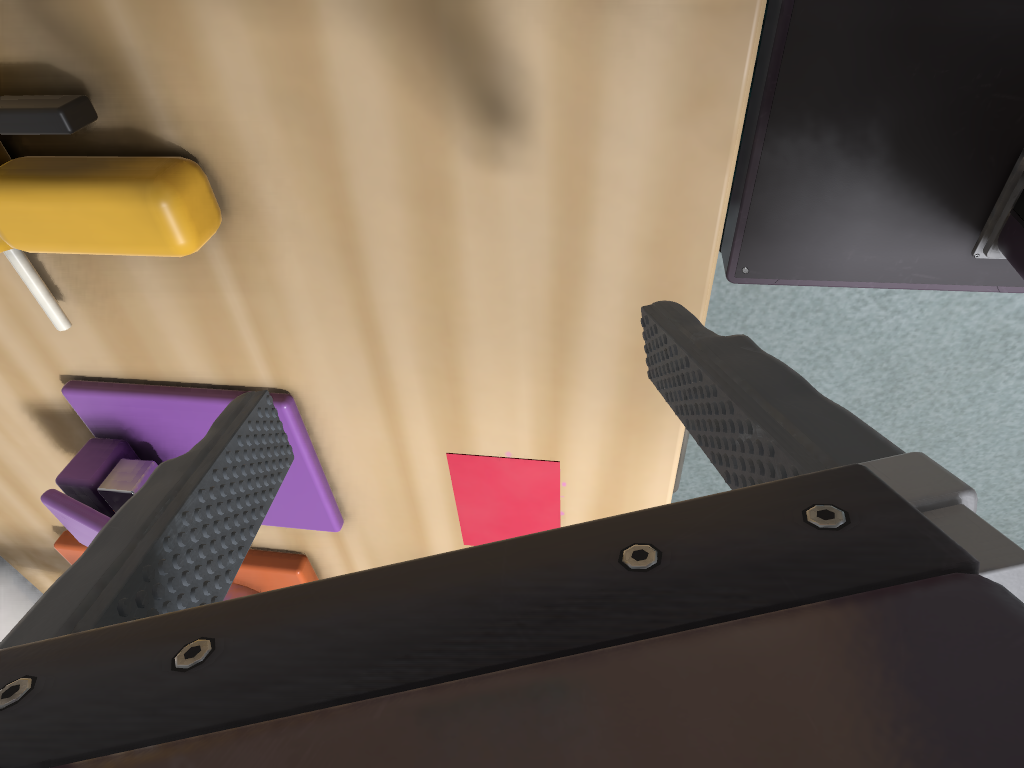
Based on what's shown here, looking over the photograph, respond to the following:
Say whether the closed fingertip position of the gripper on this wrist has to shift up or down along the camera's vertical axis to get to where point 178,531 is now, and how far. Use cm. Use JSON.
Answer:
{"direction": "down", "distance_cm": 2.9}

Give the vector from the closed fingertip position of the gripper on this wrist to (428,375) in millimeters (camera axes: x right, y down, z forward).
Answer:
(-31, -5, 152)

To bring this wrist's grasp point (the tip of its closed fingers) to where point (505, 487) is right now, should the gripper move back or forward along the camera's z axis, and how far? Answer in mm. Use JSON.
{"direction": "forward", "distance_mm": 209}

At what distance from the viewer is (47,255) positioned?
1.048 ft

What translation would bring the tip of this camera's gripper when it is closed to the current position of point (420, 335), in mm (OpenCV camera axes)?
(-33, -25, 134)

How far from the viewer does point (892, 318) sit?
1.175 m

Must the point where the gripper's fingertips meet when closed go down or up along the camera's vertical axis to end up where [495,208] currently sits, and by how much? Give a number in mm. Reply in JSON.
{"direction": "up", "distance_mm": 75}

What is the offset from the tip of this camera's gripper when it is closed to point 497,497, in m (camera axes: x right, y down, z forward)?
(0.005, 0.074, 0.217)

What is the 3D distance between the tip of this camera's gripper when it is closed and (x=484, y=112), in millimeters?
117

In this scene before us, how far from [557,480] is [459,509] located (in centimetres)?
7.8

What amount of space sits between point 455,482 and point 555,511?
0.223 feet

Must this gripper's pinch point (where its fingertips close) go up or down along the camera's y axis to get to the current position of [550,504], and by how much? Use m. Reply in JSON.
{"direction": "down", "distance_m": 0.078}

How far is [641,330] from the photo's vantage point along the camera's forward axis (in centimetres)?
29.6

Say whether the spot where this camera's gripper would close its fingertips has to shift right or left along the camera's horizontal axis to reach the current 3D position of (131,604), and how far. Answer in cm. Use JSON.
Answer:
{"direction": "left", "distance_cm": 4.9}

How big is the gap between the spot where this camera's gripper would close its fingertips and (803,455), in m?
0.107

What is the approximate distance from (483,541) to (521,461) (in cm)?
9.7

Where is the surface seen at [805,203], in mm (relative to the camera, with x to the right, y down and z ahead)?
(383, -235, 806)

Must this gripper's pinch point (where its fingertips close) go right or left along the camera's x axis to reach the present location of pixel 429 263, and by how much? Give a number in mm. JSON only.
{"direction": "left", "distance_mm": 24}

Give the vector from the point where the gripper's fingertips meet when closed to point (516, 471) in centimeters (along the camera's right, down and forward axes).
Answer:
(1.7, 5.4, 19.6)

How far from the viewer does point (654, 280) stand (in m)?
0.276
